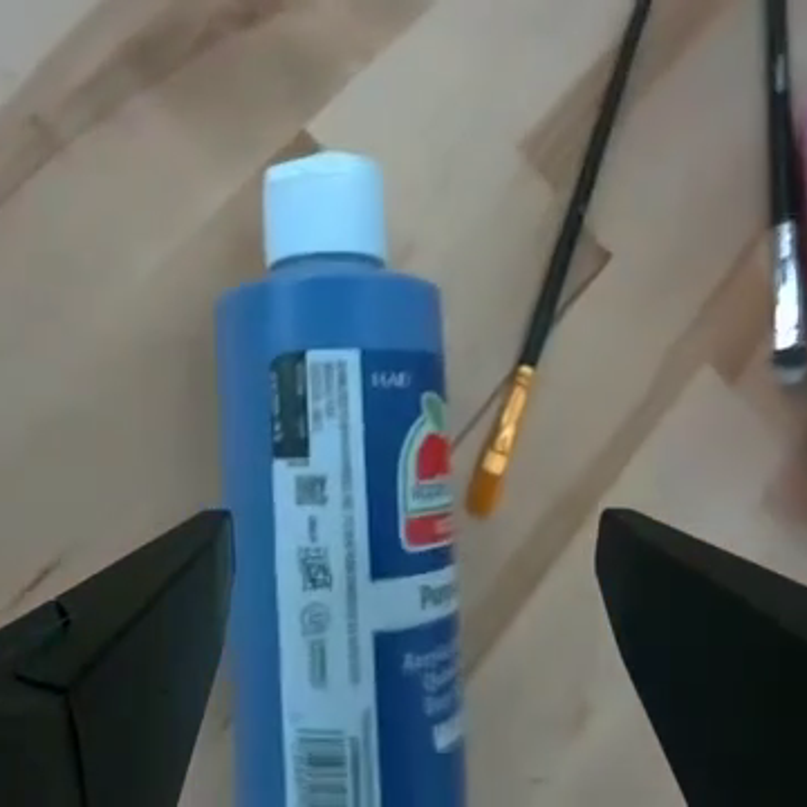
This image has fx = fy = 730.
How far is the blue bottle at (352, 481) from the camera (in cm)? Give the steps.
Actual span ~ 4.4 cm
Endpoints: (225, 487), (449, 477)
Span in the image = sqrt((449 - 225)**2 + (487 - 477)**2) = 224 px
Depth = focal length * actual span / span in the image = 730 * 4.4 / 224 = 14.3 cm
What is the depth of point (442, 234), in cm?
19.6
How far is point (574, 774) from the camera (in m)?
0.196
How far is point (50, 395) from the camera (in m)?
0.164
